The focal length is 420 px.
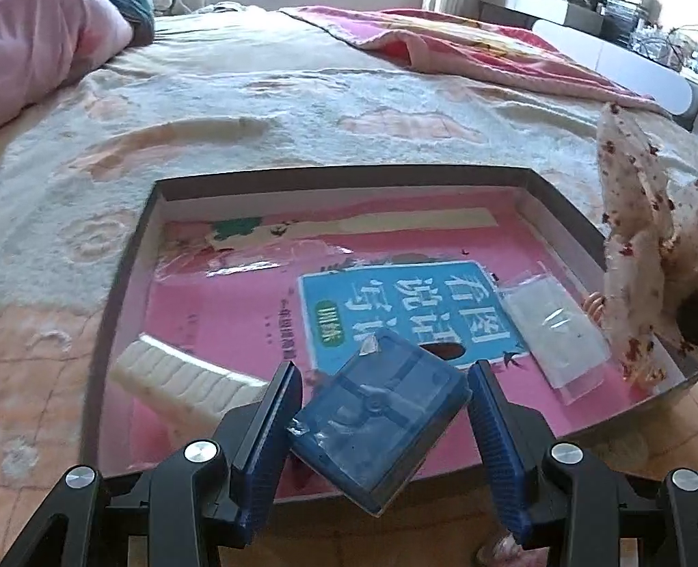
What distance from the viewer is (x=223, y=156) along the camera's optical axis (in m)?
0.38

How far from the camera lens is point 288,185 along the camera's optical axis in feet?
0.97

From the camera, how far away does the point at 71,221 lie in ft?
0.95

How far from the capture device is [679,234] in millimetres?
118

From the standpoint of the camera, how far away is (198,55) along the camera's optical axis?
711 mm

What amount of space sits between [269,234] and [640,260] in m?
0.23

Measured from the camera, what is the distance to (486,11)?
2.35 m

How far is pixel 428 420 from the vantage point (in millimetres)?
95

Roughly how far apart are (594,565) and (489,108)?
59.7cm

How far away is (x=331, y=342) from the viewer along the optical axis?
219 millimetres

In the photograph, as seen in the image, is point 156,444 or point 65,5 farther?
point 65,5

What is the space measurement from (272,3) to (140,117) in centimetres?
225.4

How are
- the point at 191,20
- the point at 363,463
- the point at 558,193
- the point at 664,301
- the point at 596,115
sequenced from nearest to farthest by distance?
the point at 363,463 < the point at 664,301 < the point at 558,193 < the point at 596,115 < the point at 191,20

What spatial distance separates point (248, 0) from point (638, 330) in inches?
107.12

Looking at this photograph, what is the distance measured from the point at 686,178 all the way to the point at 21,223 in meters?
0.81

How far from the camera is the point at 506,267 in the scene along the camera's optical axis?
277 millimetres

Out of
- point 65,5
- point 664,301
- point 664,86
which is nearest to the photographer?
point 664,301

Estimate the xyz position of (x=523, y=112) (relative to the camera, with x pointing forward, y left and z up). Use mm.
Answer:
(546, -254, 252)

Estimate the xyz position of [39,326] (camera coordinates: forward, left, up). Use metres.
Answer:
(0.209, 0.193, -0.028)

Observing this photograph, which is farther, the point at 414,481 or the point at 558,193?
the point at 558,193

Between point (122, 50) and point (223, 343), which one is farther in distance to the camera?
point (122, 50)

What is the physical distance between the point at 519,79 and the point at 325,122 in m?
0.46

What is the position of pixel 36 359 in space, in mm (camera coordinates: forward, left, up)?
(192, 182, -45)
